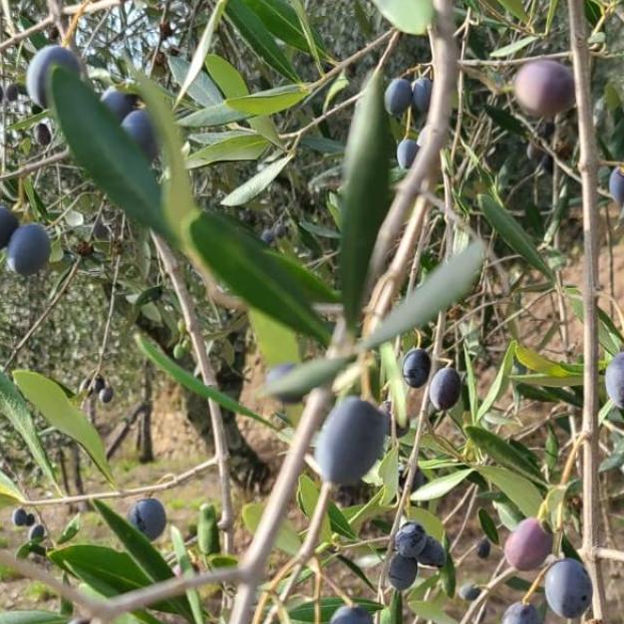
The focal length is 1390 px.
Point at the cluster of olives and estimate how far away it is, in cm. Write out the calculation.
Pixel: (409, 106)
Edge pixels: (406, 171), (407, 77)
Apparent size = √((407 − 406)² + (171 − 77)²) = 94 px
Physical size ≈ 3.7 cm
Depth = focal length × physical size ÷ apparent size = 1390 × 3.7 ÷ 94 = 54.7 cm
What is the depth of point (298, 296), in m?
0.24
